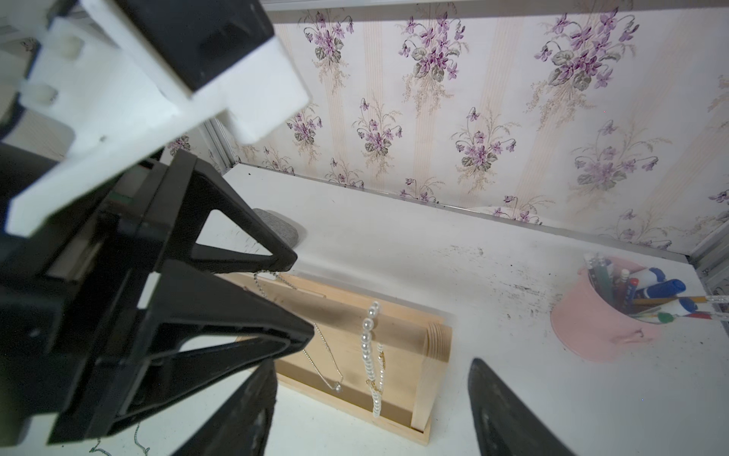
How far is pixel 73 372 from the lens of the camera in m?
0.074

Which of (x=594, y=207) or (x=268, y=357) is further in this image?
(x=594, y=207)

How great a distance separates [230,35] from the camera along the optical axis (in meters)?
0.068

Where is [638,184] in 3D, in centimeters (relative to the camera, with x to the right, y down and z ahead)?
(49.8, -7.2, 46.8)

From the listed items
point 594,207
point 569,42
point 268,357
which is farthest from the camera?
point 594,207

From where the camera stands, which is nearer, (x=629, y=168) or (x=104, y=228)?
(x=104, y=228)

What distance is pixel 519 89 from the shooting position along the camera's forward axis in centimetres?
45.1

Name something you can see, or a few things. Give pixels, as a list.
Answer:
- thin chain necklace (328, 351)

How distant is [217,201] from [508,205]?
611 mm

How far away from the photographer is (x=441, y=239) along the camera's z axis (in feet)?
1.803

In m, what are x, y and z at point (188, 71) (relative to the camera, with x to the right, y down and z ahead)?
(-0.048, -0.039, 0.068)

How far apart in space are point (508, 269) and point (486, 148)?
23.5 centimetres

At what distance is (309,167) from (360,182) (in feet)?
0.541

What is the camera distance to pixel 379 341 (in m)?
0.170

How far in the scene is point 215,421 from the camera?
0.217 feet

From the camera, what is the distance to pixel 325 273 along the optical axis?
515mm

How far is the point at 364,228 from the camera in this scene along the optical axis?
0.588 m

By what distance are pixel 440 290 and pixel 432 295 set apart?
0.68 inches
